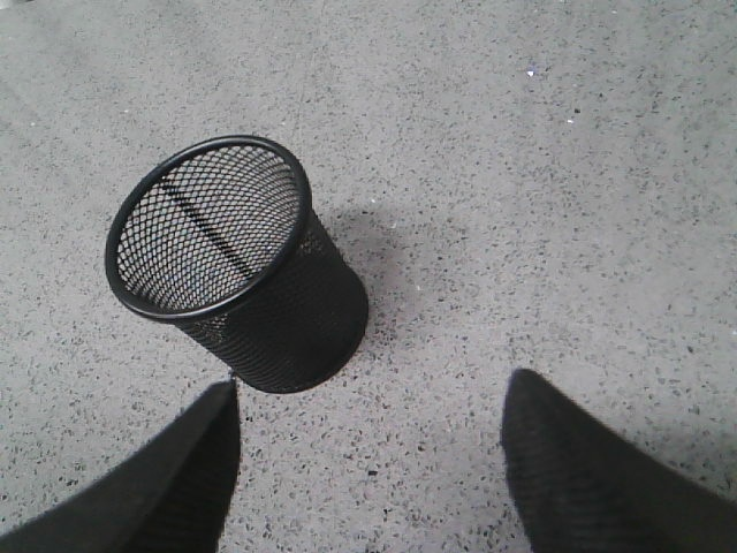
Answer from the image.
How far into the scene is the point at (288, 301), counting from the camera? Spell it out. -> nine inches
How far into the scene is the point at (678, 46), counting from the camera? Spell it out. -> thirteen inches
How far into the scene is the point at (151, 437), counting from the camera? Spell it out. -> twelve inches
How far into the scene is the point at (659, 326), counting from the camera? Spell it out. -> ten inches
